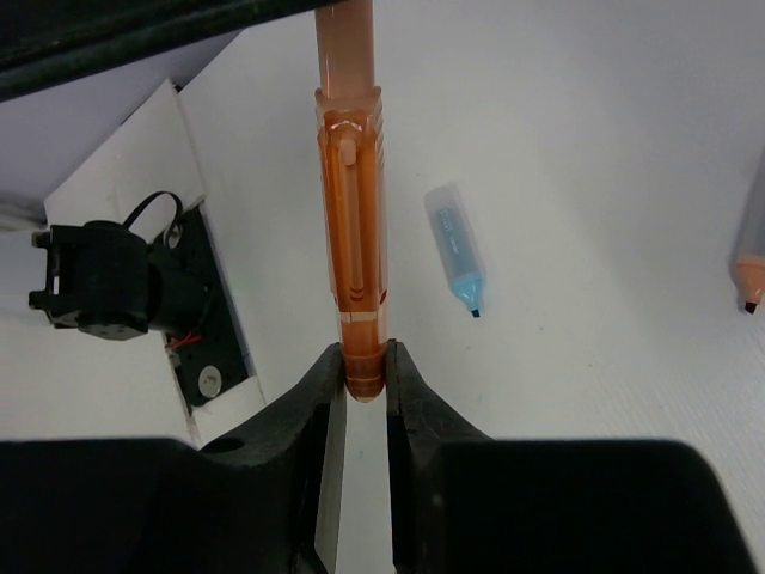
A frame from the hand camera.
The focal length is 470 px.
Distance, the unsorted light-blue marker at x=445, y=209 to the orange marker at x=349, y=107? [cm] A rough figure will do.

It comes to 27 cm.

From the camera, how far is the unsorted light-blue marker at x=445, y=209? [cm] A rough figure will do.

About 35 cm.

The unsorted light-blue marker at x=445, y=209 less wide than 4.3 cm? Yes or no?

Yes

